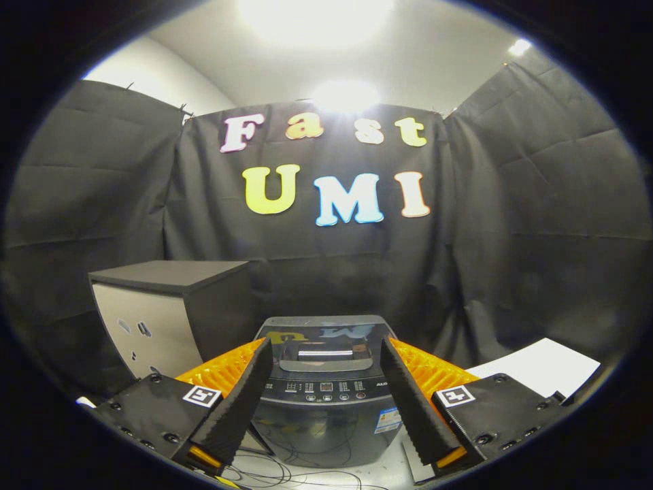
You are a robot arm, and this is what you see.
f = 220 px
Q1. which of point (349, 105) and point (373, 397) does the camera see from farther away
A1. Point (349, 105)

Q2. Distance of the grey cabinet @ (173, 313) from the lens?
A2. Roughly 31.8cm

Q3. Which one is more in the foreground, the washing machine @ (326, 401) or point (166, 186)?
A3. The washing machine @ (326, 401)

Q4. Is point (335, 259) less than 200cm out from the lens? Return a boolean.
A4. True

Q5. Is the camera closer to point (283, 97) than to point (298, 395)? Return a boolean.
A5. False

Q6. Point (344, 402): more than 22cm from the lens or not? Return a boolean.
A6. True

Q7. Estimate, in the real 3D scene, the distance from the grey cabinet @ (173, 313) to point (349, 105).
A7. Roughly 155.9cm

Q8. Quick check: how far is the washing machine @ (326, 401) from point (283, 97)?
A8. Roughly 262.1cm

